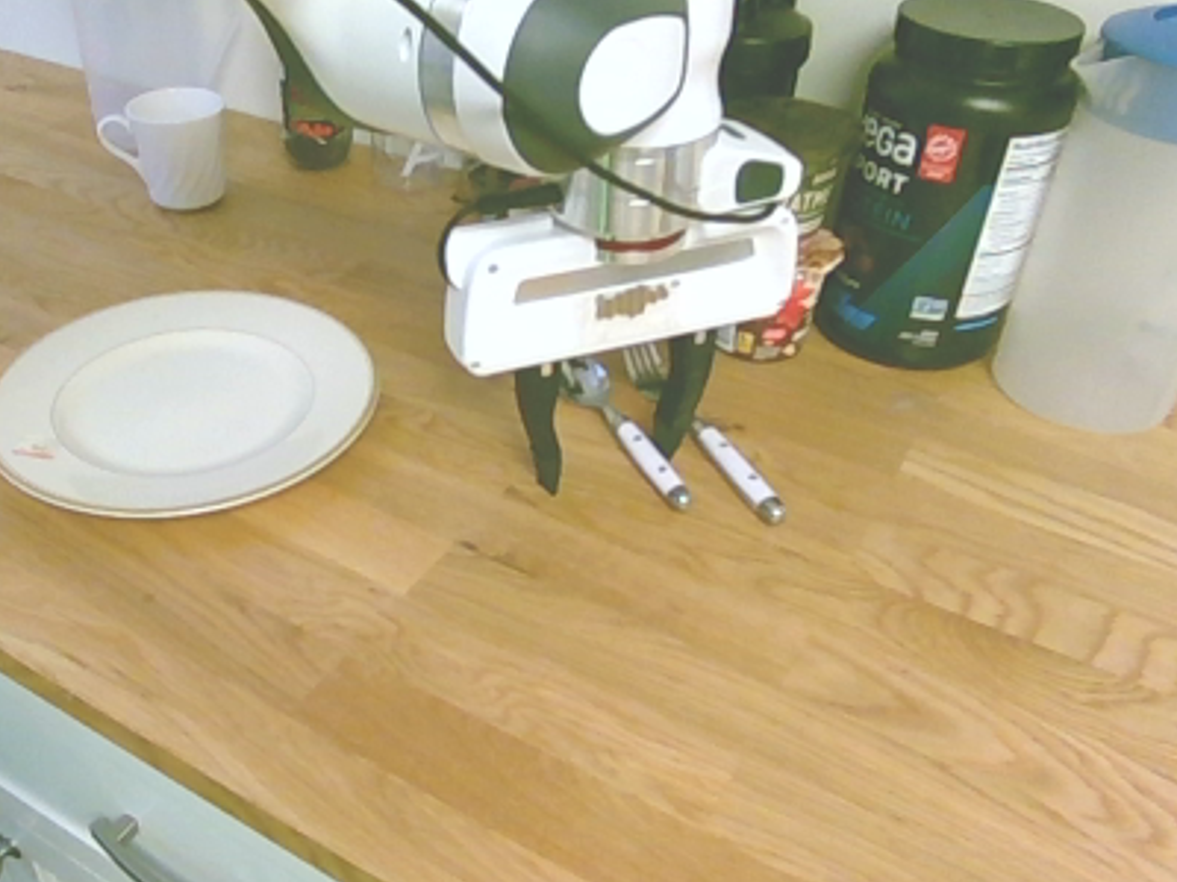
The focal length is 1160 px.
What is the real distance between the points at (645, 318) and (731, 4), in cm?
16.6
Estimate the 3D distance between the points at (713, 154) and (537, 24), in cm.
15.4
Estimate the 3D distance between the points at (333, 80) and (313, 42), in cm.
1.8
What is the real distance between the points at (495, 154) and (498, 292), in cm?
11.7
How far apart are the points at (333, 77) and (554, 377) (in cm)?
20.7
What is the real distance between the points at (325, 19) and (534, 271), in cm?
16.2
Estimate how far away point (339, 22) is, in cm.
49.8
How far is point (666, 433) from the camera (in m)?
0.712
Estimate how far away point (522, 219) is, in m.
0.586
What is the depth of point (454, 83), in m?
0.465
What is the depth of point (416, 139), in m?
0.517
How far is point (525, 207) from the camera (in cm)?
58.0
